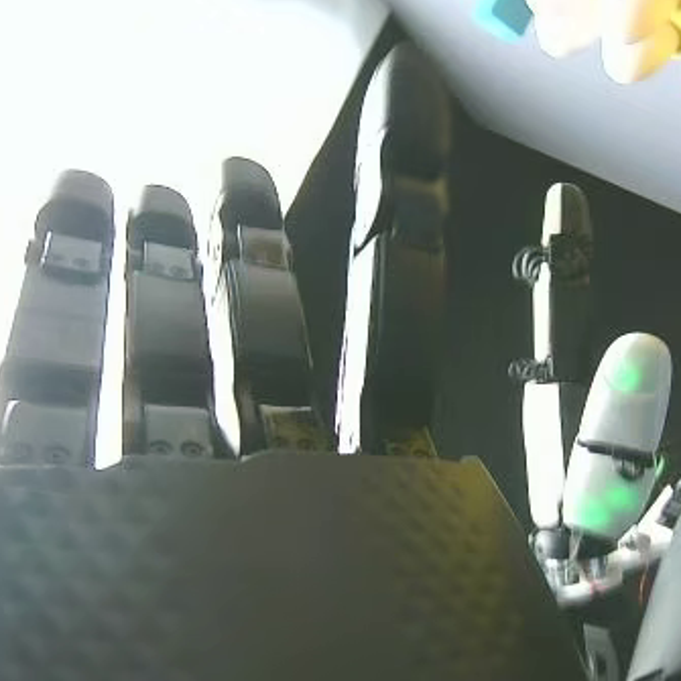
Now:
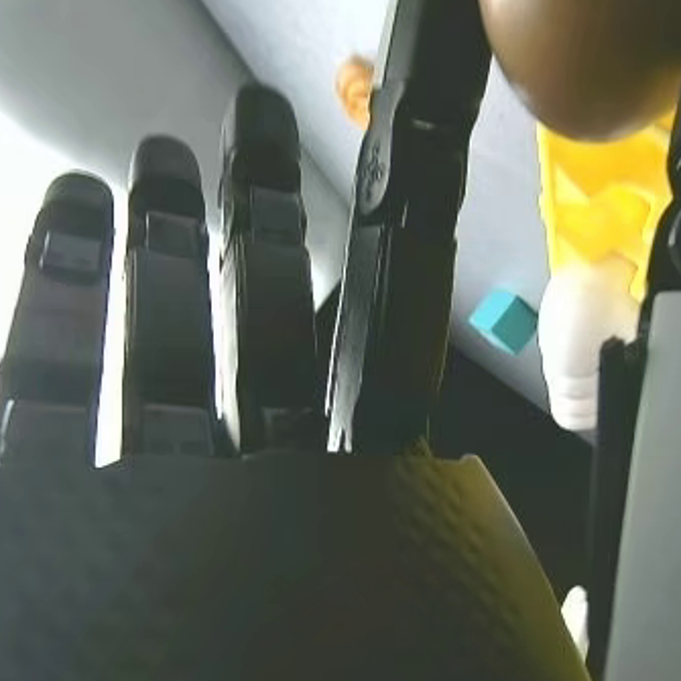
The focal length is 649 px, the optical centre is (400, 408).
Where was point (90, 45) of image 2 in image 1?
out of view
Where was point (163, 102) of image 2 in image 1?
out of view
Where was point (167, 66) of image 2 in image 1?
out of view
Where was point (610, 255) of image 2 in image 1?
out of view
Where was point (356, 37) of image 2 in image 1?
out of view
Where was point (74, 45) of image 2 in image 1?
out of view
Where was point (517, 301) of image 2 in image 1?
out of view
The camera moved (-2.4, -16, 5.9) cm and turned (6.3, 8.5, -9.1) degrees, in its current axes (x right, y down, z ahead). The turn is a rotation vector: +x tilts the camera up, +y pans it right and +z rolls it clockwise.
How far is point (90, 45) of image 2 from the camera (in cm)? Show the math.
Match in image 1: out of view, so can't triangulate
Estimated depth ≈ 29.1 cm
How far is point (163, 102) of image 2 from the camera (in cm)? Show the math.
Match in image 1: out of view, so can't triangulate
Estimated depth ≈ 33.4 cm
